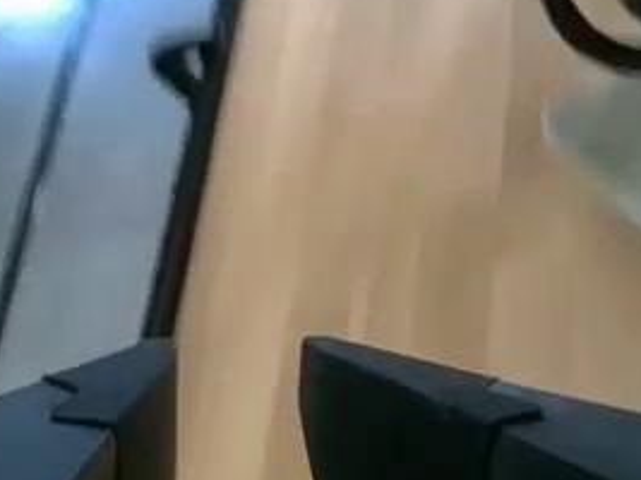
Q1. Which is closer: point (346, 250), point (433, 399)?
Options: point (346, 250) | point (433, 399)
A1. point (433, 399)

Q2. Tell me the distance from the camera to point (385, 226).
Options: 80.7 cm | 40.0 cm | 56.8 cm
A2. 56.8 cm

Q3. Say the depth of point (6, 358).
Options: 286.2 cm | 500.9 cm | 93.4 cm | 163.5 cm
A3. 163.5 cm

